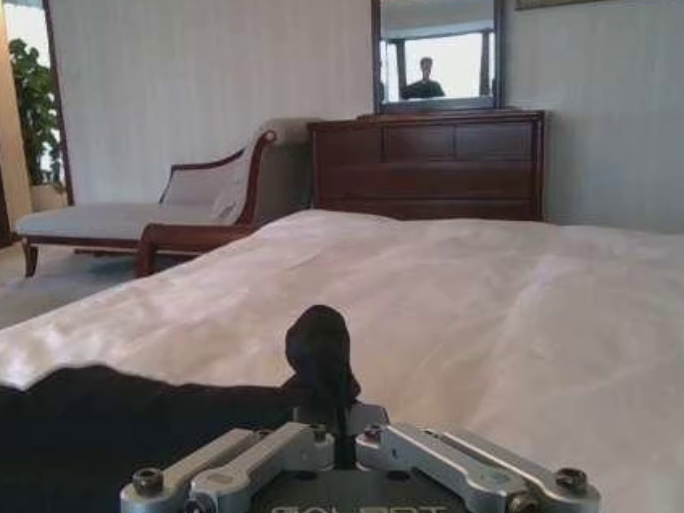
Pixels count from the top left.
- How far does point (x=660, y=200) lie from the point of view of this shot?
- Roughly 321.3 cm
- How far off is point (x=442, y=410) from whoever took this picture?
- Roughly 58.1 cm
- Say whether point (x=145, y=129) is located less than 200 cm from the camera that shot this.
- No
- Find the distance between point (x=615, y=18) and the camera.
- Roughly 312.4 cm
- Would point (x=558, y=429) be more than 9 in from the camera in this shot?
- Yes
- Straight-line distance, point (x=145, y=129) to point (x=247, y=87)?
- Roughly 81.8 cm
